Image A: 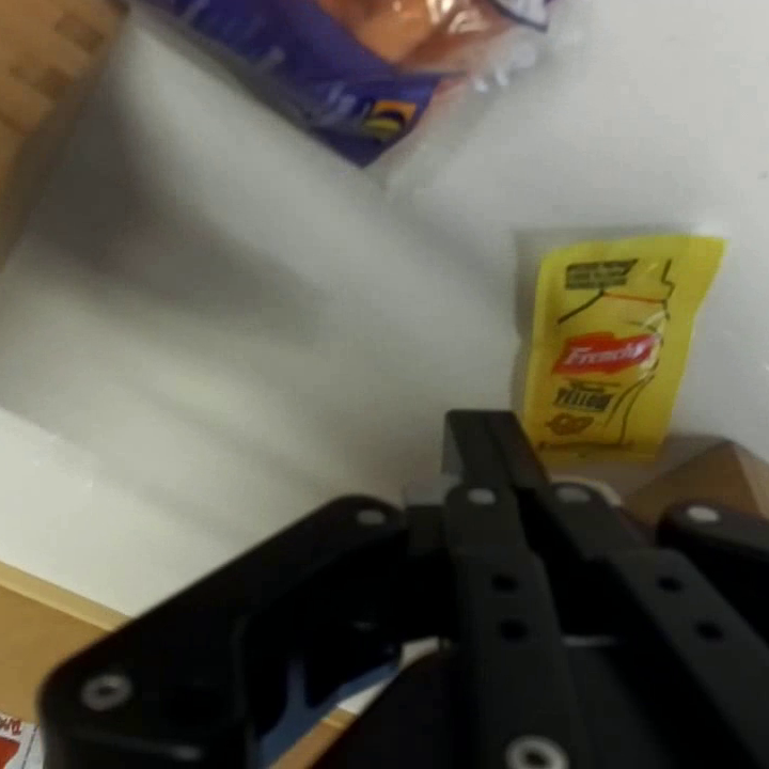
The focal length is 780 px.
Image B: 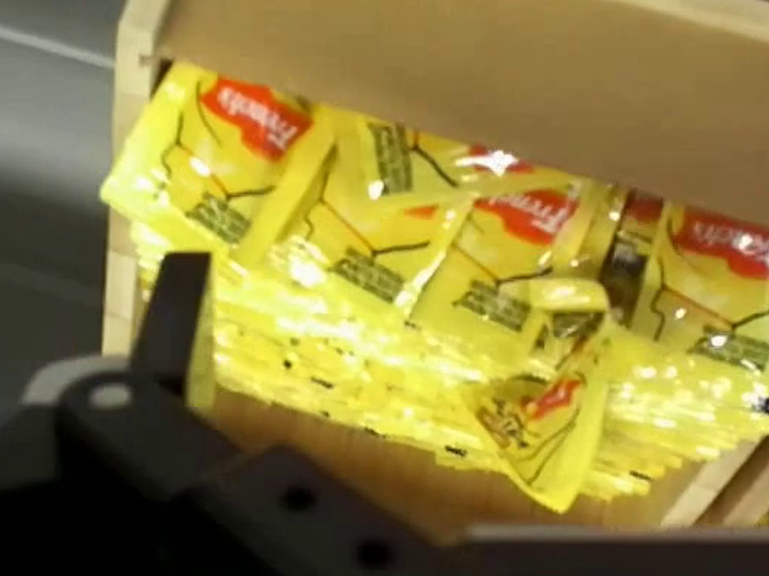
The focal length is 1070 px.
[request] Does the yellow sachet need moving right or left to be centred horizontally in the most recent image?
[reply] right
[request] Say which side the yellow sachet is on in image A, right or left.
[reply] right
